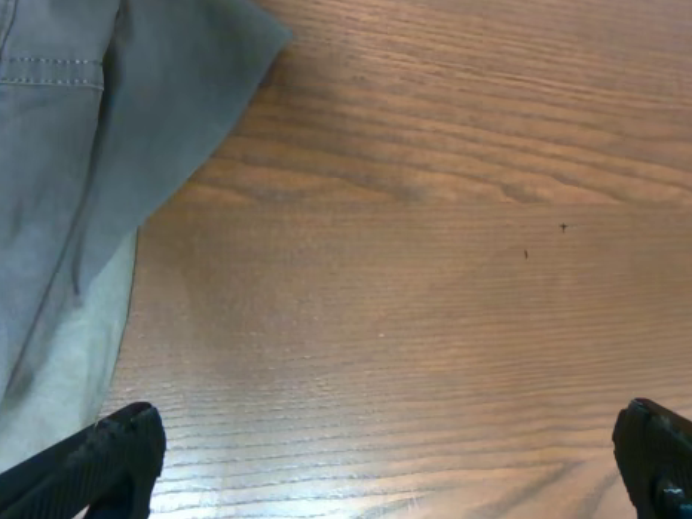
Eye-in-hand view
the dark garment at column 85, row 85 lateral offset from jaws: left by 119 mm
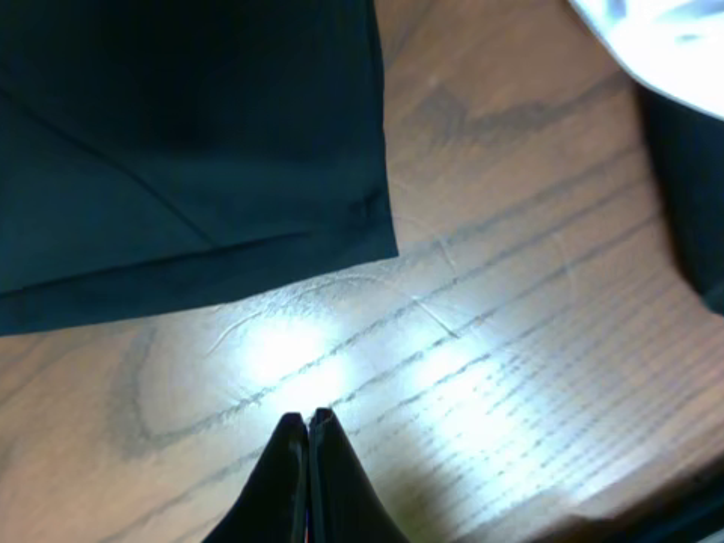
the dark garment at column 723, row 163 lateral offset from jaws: right by 125 mm
